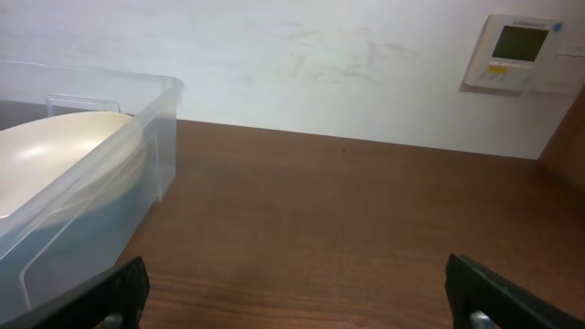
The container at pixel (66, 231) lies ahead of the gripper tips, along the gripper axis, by 9.4 cm.
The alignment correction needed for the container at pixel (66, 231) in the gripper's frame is 15.6 cm to the left and 5.7 cm down.
